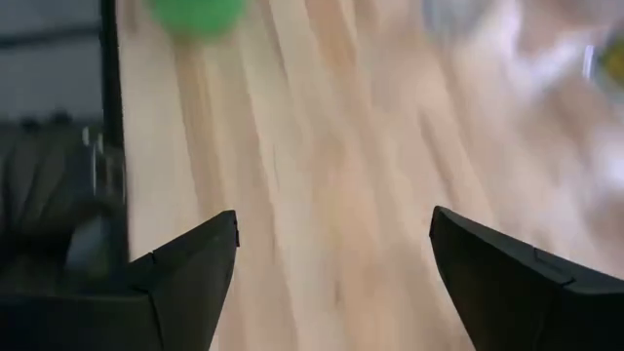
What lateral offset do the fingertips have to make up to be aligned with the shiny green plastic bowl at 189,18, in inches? Approximately 6 in left.
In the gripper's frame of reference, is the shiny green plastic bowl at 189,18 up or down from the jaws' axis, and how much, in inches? Go 4 in up.
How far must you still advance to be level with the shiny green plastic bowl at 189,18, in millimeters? Looks like 277 mm.
